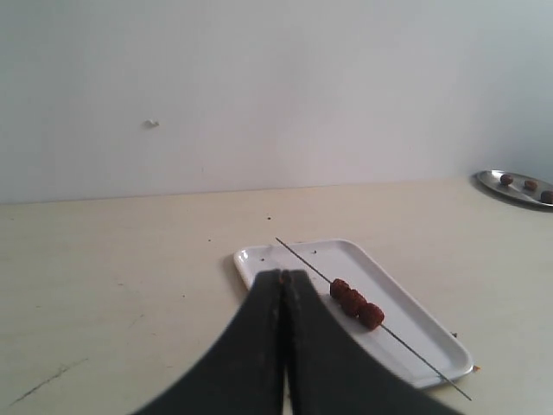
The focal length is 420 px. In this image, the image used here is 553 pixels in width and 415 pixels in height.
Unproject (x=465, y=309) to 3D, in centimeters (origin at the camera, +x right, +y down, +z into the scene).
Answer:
(23.4, 15.0, 52.8)

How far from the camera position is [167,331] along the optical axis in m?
0.428

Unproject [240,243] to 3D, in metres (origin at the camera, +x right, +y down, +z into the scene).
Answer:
(-0.049, 0.079, 0.605)

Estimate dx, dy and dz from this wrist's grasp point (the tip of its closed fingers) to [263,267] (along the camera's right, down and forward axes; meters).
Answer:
(-0.017, 0.072, 0.434)

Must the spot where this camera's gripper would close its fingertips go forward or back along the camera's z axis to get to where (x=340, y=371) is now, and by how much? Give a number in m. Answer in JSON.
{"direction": "back", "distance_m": 0.050}

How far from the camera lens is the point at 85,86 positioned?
0.597m

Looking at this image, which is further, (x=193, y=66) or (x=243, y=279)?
(x=193, y=66)

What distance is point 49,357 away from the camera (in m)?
0.380

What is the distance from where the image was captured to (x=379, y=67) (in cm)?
79.5

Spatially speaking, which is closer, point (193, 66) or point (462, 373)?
point (462, 373)

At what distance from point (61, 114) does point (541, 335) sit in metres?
0.675

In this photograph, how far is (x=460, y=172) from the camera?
1.034m

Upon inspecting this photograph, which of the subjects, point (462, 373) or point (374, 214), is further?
point (374, 214)

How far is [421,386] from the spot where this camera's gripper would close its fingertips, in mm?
353

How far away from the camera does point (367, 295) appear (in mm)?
527

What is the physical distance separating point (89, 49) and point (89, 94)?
0.201 ft

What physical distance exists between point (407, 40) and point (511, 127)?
0.437 meters

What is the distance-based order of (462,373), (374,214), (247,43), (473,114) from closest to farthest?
(462,373) → (247,43) → (374,214) → (473,114)

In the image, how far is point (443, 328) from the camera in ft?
1.575

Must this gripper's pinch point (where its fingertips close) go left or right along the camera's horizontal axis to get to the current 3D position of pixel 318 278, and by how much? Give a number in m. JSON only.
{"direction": "right", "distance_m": 0.054}

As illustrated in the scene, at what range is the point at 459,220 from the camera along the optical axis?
2.569ft

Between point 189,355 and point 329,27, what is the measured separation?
0.551 meters

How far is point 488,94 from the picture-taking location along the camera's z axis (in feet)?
3.144

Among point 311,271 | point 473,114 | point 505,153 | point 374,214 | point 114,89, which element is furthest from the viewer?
point 505,153

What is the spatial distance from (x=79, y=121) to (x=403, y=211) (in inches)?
22.19

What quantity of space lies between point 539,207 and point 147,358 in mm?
844

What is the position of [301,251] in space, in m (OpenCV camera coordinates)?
(0.037, 0.089, 0.602)
